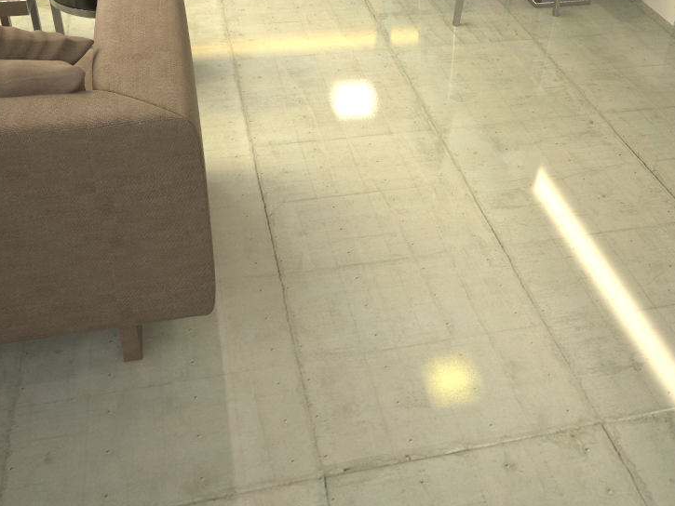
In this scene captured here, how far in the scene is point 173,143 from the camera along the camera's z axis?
149 cm

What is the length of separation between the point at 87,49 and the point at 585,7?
2.40m

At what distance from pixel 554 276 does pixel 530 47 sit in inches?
51.7

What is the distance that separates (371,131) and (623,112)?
87 centimetres

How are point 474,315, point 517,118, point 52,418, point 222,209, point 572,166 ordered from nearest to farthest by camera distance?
point 52,418 < point 474,315 < point 222,209 < point 572,166 < point 517,118

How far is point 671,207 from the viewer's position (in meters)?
2.30

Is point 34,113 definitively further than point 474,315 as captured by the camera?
No

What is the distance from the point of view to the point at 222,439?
171cm

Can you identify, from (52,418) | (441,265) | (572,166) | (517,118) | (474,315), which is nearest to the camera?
(52,418)

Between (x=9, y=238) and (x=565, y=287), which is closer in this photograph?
(x=9, y=238)

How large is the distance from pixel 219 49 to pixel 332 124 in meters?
0.66

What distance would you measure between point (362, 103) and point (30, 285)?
4.59ft

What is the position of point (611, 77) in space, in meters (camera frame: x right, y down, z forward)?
(0.99, -0.63, 2.89)

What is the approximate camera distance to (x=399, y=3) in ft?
11.0

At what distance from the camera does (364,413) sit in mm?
1752

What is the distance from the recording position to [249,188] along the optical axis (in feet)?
7.69

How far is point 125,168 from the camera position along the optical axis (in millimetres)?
1496

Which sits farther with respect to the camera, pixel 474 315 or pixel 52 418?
pixel 474 315

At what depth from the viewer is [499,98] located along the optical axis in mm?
2760

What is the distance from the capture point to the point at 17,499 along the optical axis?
1.61 m

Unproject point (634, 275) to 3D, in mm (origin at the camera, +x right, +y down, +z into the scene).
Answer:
(758, 60, 2078)

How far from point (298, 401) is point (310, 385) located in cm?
5

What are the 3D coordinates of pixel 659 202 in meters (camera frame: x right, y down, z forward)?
(0.93, -0.14, 2.32)
